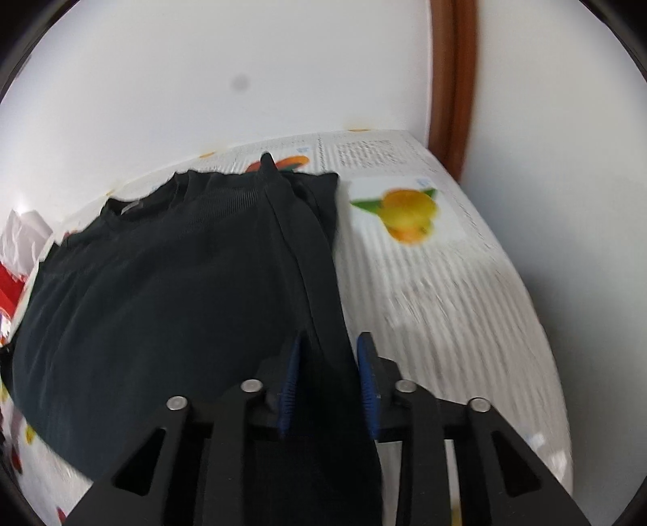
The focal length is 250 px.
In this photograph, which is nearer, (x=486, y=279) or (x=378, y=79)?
(x=486, y=279)

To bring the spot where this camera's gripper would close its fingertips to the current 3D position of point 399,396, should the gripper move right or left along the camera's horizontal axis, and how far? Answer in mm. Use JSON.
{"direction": "right", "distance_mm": 22}

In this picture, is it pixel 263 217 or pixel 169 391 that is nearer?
pixel 169 391

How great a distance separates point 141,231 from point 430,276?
0.281 meters

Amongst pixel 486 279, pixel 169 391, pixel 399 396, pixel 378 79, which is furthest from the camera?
pixel 378 79

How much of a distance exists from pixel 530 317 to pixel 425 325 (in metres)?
0.100

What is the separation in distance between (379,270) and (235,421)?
0.161 metres

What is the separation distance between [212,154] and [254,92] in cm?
13.6

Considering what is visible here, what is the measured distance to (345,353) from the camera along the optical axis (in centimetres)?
12.3

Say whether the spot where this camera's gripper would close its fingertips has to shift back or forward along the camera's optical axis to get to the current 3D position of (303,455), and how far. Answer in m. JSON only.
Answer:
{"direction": "back", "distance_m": 0.030}

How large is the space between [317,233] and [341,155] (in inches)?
7.93

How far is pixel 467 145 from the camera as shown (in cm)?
35.5

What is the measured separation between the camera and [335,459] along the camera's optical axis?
0.098 m

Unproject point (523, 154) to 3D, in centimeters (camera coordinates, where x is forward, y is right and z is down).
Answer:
(23.3, 26.8, -16.6)

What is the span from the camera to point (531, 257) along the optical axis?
0.268m

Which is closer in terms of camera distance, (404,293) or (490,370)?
(490,370)

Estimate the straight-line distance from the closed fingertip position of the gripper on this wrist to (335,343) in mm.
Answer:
5

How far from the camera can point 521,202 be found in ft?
0.877

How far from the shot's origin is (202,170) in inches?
13.52

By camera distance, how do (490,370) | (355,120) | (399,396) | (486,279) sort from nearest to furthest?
(399,396) → (490,370) → (486,279) → (355,120)

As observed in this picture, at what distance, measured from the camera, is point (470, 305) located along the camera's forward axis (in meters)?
0.170

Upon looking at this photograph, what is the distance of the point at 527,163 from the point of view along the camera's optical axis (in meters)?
0.231

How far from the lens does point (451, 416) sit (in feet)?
0.214

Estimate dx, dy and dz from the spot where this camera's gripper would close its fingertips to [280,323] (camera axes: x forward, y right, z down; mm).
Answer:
(15, -28, -9)

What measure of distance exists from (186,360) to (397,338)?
0.452 ft

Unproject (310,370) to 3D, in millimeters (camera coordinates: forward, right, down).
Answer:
(120, -8, 47)

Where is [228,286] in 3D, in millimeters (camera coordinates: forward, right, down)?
(159, -66, 7)
